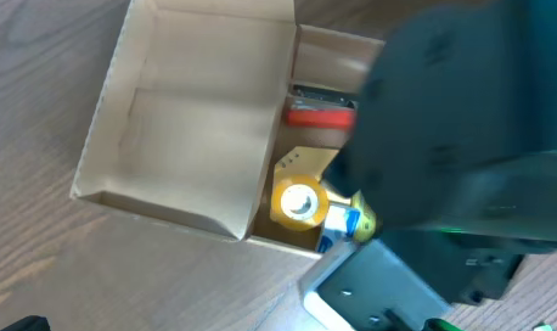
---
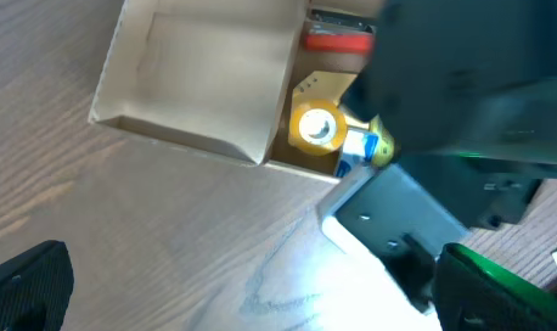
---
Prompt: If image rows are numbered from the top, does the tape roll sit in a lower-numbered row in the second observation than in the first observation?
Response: yes

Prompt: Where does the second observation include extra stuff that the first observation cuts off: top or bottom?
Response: bottom

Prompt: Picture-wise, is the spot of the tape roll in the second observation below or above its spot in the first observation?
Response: above

